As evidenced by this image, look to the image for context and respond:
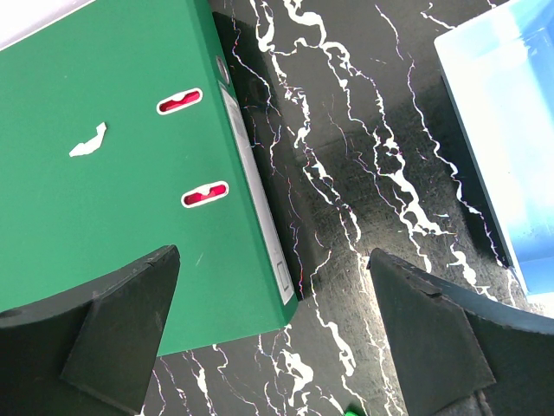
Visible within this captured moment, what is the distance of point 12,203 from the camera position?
0.311 meters

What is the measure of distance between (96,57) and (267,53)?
155mm

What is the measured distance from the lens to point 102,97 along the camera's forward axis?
0.291m

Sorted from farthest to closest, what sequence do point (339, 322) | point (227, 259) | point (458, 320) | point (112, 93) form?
point (339, 322) > point (112, 93) > point (227, 259) > point (458, 320)

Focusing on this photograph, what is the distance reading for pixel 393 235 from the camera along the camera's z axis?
292 mm

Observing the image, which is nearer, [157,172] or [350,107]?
[157,172]

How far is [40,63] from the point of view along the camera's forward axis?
12.03 inches

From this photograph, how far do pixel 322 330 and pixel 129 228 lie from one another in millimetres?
200

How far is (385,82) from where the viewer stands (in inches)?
11.27

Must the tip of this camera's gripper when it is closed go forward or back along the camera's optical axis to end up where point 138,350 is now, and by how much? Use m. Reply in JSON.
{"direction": "back", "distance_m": 0.040}

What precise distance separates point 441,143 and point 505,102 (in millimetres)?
51

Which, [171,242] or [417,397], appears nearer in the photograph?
[417,397]

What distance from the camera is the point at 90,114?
0.961 feet

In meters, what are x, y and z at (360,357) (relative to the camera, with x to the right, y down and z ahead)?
(0.076, 0.135, 0.310)

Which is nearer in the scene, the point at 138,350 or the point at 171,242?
the point at 138,350

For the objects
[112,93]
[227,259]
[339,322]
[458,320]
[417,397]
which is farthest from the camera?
[339,322]

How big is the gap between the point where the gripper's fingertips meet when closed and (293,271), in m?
0.188

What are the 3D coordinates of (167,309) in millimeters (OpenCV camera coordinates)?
(-46, 41, 139)

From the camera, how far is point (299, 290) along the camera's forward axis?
33.1cm

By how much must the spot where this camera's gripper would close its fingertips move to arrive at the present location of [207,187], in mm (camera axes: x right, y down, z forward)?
(-55, -38, 121)

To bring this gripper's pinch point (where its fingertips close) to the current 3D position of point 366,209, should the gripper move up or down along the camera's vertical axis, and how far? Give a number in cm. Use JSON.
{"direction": "up", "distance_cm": 2.1}

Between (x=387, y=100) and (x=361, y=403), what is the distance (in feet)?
0.904

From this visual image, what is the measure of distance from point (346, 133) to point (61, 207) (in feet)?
0.864

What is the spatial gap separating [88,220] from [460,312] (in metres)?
0.300

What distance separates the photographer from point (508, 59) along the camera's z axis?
0.807 feet

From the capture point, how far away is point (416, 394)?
0.336ft

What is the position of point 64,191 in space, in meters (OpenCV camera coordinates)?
(-0.191, -0.017, 0.299)
